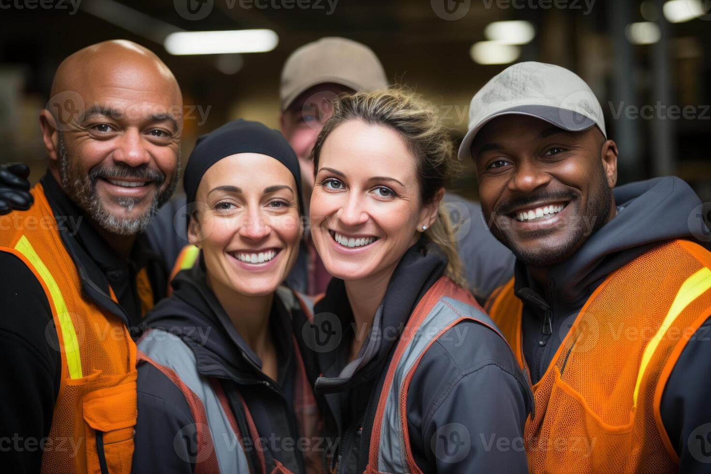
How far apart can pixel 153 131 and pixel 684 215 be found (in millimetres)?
1679

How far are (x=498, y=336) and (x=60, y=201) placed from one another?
1.40m

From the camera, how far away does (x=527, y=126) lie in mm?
1702

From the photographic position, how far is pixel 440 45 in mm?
6887

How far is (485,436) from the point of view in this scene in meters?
1.31

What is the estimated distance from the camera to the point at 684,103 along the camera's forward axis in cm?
384

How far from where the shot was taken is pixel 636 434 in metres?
1.42

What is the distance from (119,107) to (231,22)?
401 centimetres

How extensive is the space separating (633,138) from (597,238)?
2.62 m

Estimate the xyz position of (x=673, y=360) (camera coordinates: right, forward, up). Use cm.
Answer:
(75, 139, -29)

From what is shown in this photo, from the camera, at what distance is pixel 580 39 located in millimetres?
4711

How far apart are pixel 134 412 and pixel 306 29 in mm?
5199

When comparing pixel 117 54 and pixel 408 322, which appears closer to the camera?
pixel 408 322

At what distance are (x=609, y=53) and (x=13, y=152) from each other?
4.58 meters

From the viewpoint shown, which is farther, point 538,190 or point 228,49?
point 228,49

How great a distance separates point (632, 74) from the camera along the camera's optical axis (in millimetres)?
3922

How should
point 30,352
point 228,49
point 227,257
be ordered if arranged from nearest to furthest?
point 30,352
point 227,257
point 228,49

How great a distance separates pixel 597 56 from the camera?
4465 mm

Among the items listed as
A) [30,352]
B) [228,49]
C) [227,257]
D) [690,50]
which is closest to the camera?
[30,352]

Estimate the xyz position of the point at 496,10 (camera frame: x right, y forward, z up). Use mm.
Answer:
(1285, 5355, 2068)

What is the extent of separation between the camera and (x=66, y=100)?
1.93 metres

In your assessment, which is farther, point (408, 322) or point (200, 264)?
point (200, 264)

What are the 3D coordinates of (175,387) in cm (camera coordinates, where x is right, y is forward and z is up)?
(-49, 159, -41)
